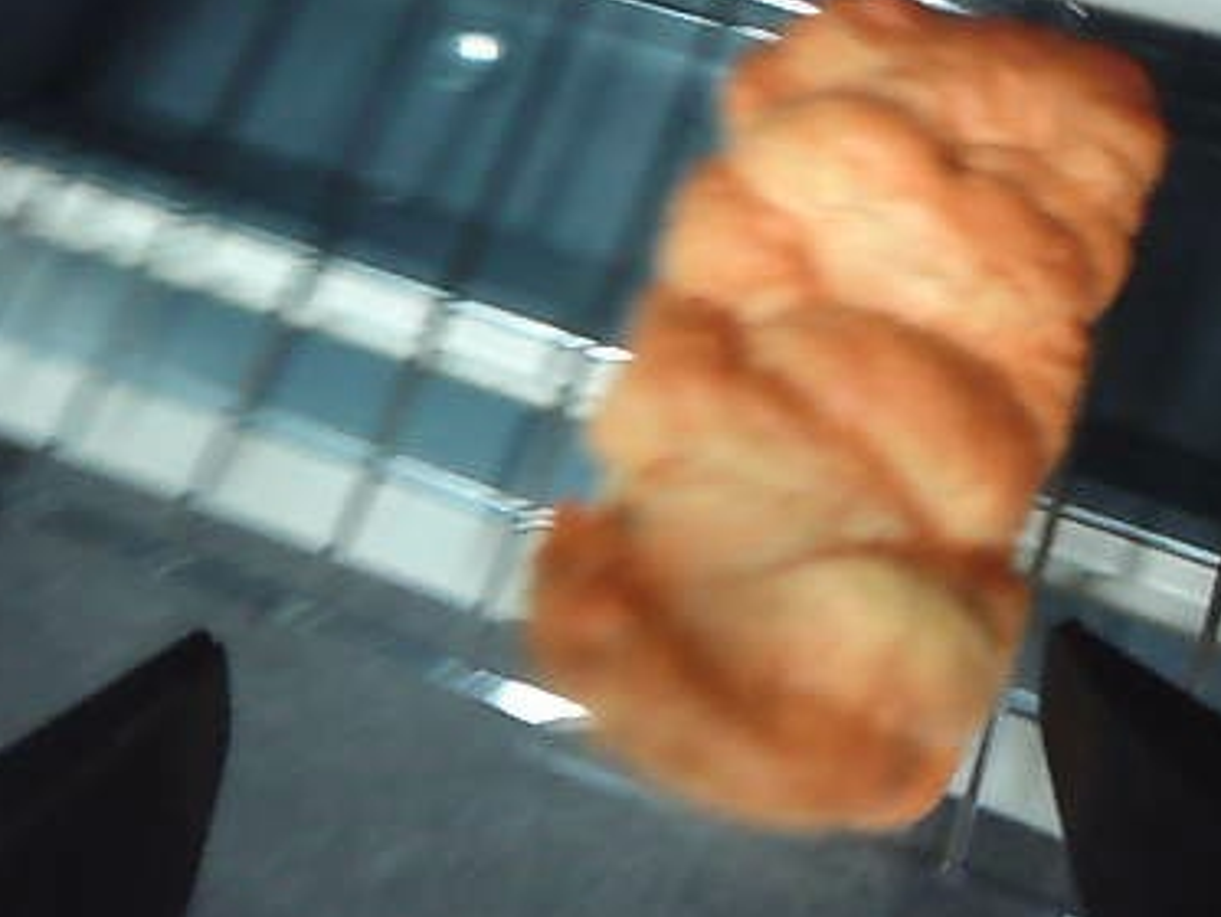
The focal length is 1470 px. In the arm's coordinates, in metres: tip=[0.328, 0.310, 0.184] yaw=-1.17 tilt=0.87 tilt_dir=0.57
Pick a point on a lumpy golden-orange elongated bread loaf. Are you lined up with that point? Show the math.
Lumpy golden-orange elongated bread loaf: pixel (783, 614)
Where the gripper would land, going straight down: (701, 763)
Offset right in the image ≈ 0.009 m
Offset up in the image ≈ 0.014 m
Image right, in the arm's axes = (cos(yaw), sin(yaw)) = (cos(-1.17), sin(-1.17)) = (0.390, -0.921)
Image up, in the arm's axes = (-sin(yaw), cos(yaw)) = (0.921, 0.390)
Move = offset right × image right + offset up × image up = 0.009 × (0.390, -0.921) + 0.014 × (0.921, 0.390) = (0.016, -0.003) m
New position = tip + move = (0.328, 0.310) + (0.016, -0.003) = (0.344, 0.307) m
Distance to move = √(0.016² + (-0.003)²) = 0.016 m
Lined up (within 0.02 m)? 0.016 < 0.02, so yes
